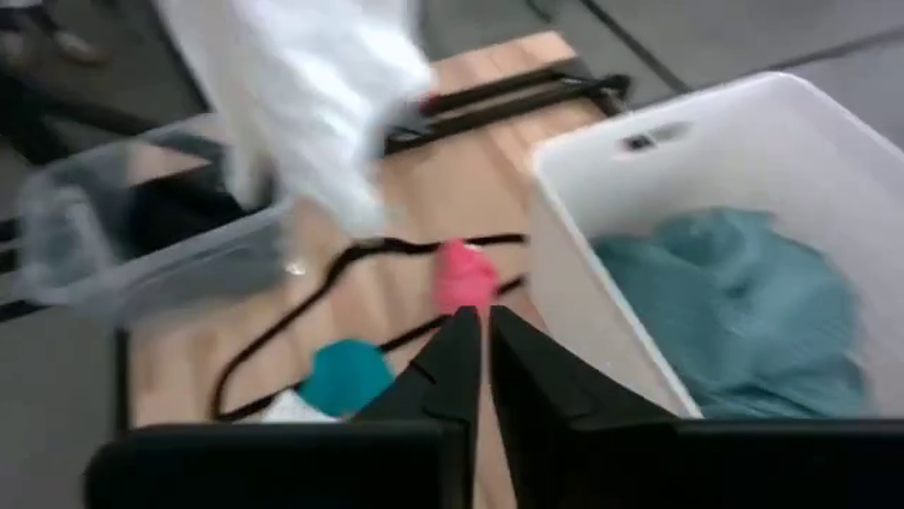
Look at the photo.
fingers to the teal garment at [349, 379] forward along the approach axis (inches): 12.4
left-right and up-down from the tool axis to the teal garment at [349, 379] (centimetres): left: 11.9, then down: 24.7
